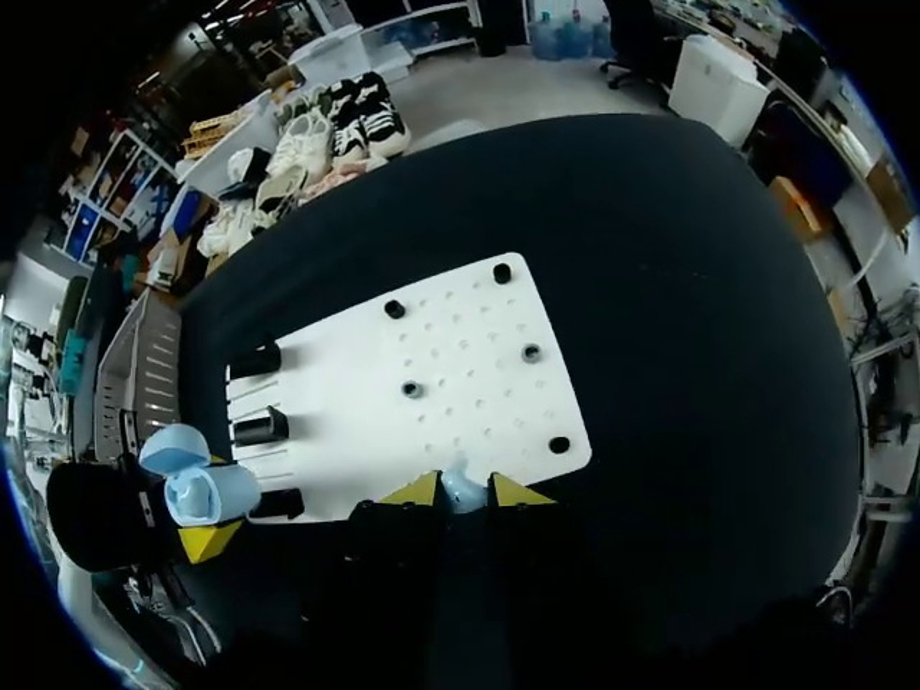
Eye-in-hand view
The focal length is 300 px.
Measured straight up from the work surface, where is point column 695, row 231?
Point column 695, row 231 is 0.0 cm above the work surface.
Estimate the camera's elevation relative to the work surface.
The lens's height over the work surface is 20.0 cm.
